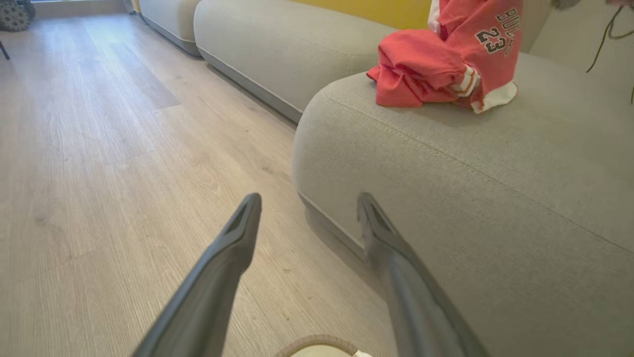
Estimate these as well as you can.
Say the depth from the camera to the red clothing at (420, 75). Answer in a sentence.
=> Looking through the camera, the red clothing at (420, 75) is about 331 mm away.
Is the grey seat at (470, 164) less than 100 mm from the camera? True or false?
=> False
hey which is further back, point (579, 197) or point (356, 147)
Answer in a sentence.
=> Of the two, point (579, 197) and point (356, 147), the farther is point (356, 147).
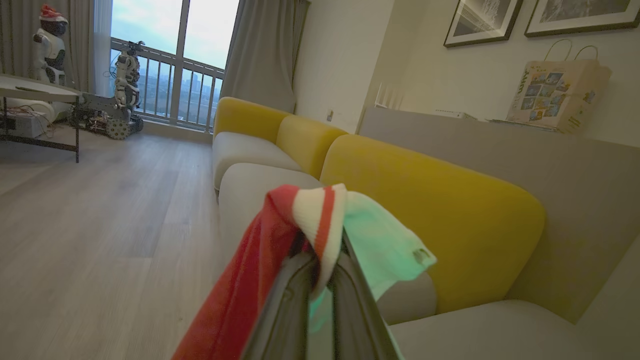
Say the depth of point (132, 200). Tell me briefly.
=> Looking through the camera, point (132, 200) is about 1409 mm away.
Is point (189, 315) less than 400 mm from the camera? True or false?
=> False
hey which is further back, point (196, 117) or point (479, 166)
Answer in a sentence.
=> Of the two, point (196, 117) and point (479, 166), the farther is point (196, 117).
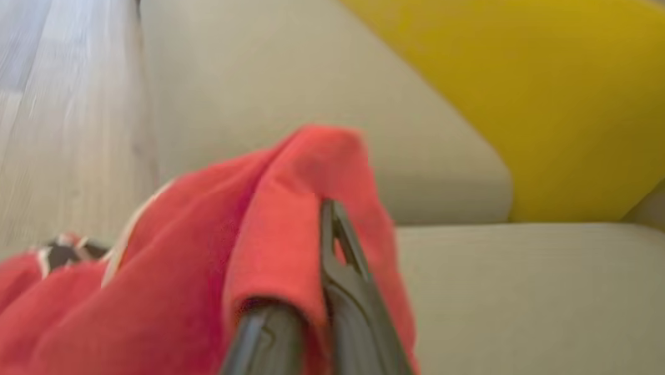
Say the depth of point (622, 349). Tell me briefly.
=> Looking through the camera, point (622, 349) is about 420 mm away.
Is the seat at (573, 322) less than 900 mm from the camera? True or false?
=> True
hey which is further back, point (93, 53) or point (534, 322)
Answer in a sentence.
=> Of the two, point (93, 53) and point (534, 322), the farther is point (93, 53).
